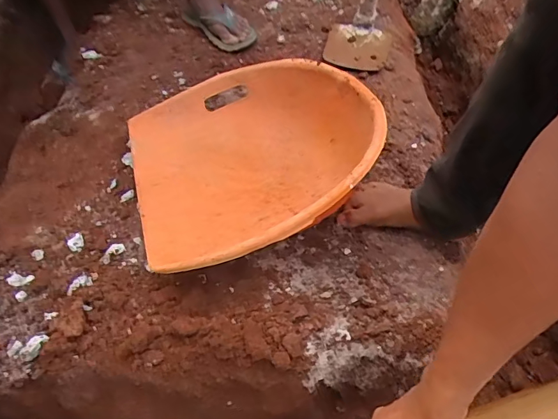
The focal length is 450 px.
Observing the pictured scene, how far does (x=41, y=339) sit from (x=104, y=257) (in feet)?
0.530

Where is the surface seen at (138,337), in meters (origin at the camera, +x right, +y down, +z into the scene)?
(-0.180, 0.165, 0.577)

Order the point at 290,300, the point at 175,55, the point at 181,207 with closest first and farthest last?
the point at 290,300 → the point at 181,207 → the point at 175,55

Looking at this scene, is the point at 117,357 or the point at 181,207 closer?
the point at 117,357

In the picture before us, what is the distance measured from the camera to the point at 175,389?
57.8cm

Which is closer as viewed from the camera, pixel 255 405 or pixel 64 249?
pixel 255 405

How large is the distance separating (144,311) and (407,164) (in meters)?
0.553

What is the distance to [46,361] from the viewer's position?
1.864 feet

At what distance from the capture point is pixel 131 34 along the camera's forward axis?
53.57 inches

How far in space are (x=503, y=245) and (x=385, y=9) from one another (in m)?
1.152

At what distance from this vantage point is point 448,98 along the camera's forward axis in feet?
4.888

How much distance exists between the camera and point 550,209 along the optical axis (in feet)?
1.001

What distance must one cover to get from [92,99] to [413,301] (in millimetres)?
846

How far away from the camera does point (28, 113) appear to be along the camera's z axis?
4.400ft

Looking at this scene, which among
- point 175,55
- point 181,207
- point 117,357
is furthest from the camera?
point 175,55

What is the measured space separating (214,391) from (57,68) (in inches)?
54.57

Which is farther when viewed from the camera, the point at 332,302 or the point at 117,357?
the point at 332,302

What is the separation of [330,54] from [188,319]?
75.3 cm

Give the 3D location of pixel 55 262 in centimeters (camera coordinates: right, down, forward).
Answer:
(-35.7, 8.5, 71.8)

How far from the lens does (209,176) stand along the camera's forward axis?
0.778 m

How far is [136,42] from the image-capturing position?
4.235 feet

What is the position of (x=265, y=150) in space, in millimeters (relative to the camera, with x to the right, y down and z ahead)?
(-25, -113, 860)

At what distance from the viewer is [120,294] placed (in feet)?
2.149
